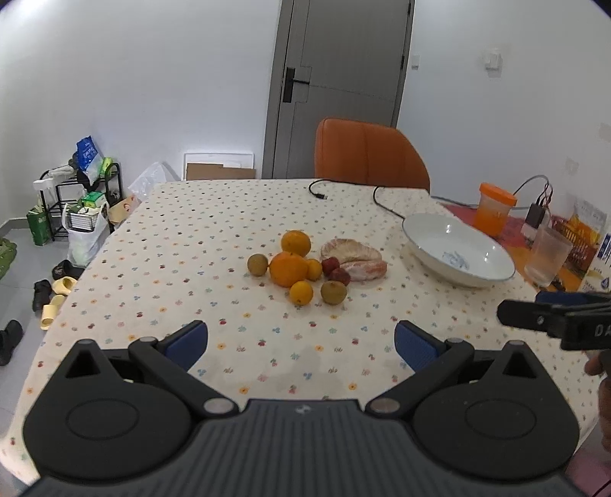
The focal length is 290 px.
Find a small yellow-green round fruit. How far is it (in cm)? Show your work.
Location: (334, 292)
Edge pixels: (320, 292), (346, 292)
Apparent size = 346 - 320 = 26 px
True size ≈ 2.8 cm
Depth = focal length · true size / apparent size = 290 · 2.8 / 26 = 31.2 cm
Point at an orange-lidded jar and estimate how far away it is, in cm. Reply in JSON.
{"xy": [495, 206], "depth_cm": 54.4}
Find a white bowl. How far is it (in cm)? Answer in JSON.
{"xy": [459, 252], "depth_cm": 45.2}
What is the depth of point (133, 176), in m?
1.637
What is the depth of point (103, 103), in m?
1.322
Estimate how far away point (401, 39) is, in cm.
144.8
